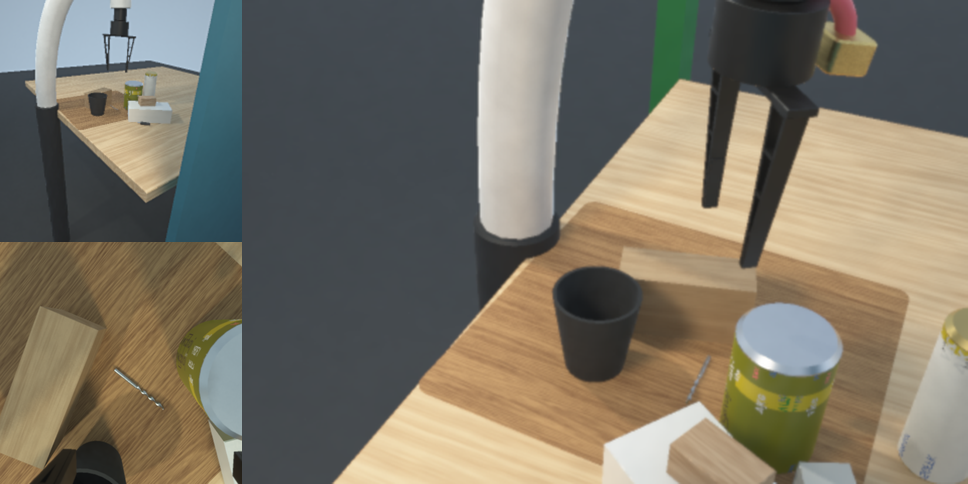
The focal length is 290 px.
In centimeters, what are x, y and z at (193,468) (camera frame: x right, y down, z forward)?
(7.3, 10.6, 28.7)

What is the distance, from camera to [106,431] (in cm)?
28.6

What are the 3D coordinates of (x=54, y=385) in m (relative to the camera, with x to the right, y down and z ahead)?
(-0.050, 0.017, 0.219)

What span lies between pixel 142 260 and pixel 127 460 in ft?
0.632

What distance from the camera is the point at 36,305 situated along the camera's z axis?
273 millimetres

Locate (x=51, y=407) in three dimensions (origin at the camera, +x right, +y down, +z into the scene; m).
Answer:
(-0.053, 0.034, 0.222)

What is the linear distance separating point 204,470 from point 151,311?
16.7cm

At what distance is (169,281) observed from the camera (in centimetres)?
26.2

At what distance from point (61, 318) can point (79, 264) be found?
0.078 meters

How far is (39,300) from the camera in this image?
272 mm

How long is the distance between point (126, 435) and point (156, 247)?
0.589ft

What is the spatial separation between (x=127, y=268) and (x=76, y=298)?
0.055 meters

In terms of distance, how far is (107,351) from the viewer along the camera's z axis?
10.82 inches

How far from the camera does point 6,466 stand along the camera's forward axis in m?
0.298

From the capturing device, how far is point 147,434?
284mm

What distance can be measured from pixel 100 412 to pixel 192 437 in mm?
94

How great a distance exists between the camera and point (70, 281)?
0.878 ft

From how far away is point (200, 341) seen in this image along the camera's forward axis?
19.6 cm
